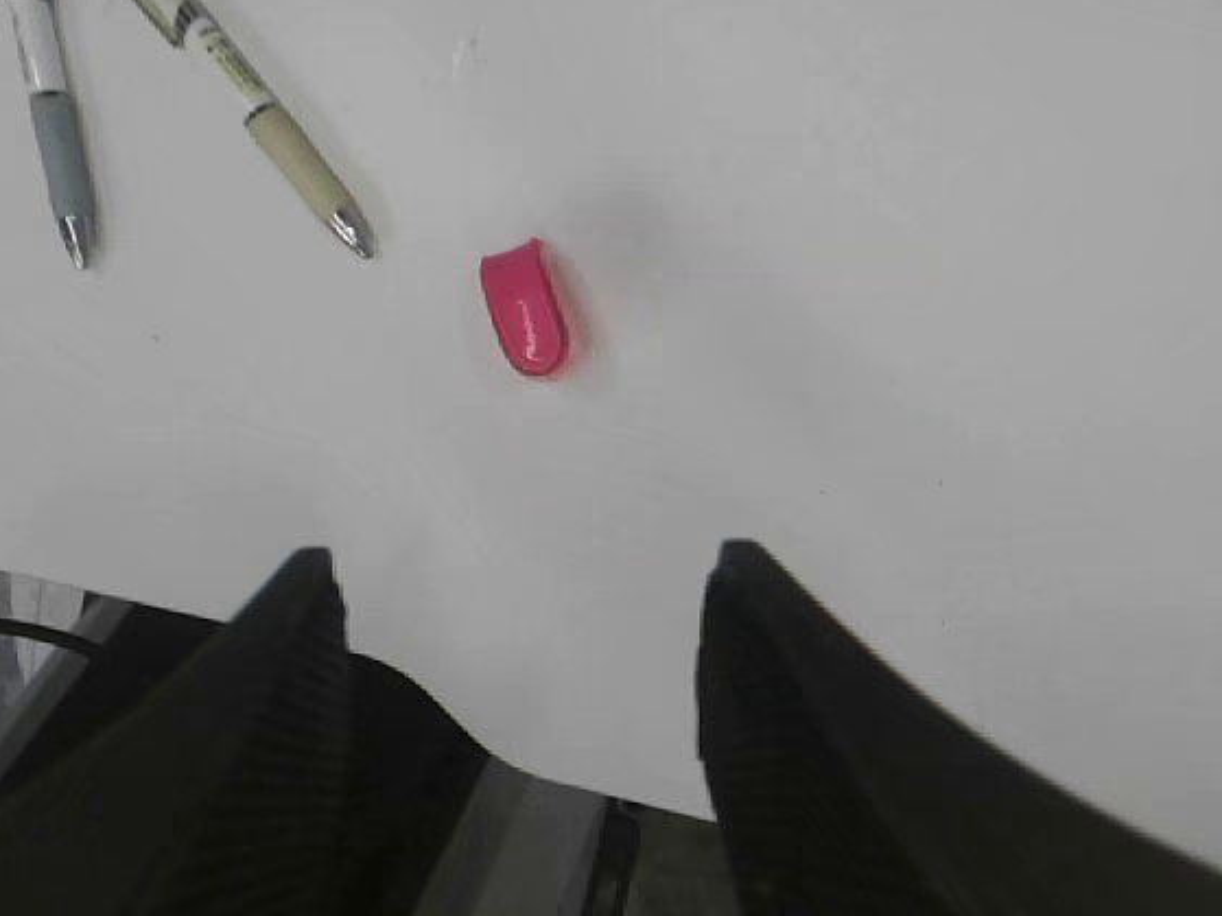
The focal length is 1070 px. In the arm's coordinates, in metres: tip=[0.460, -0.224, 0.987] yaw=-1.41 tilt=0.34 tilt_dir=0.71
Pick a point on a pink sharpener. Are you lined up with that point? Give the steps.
Pink sharpener: pixel (527, 309)
Spot straight below the gripper: (629, 345)
Error right in the picture: about -0.025 m
Error up in the picture: about 0.014 m
Picture right, in the arm's axes = (cos(yaw), sin(yaw)) = (cos(-1.41), sin(-1.41)) = (0.160, -0.987)
Picture up, in the arm's axes = (-sin(yaw), cos(yaw)) = (0.987, 0.160)
Move = error right * picture right + error up * picture up = -0.025 * (0.160, -0.987) + 0.014 * (0.987, 0.160) = (0.010, 0.027) m
Goal = tip + move = (0.460, -0.224) + (0.010, 0.027) = (0.470, -0.197) m
Length of the move = sqrt(0.010^2 + 0.027^2) = 0.029 m
Lined up (within 0.02 m)? 0.029 >= 0.02, so no
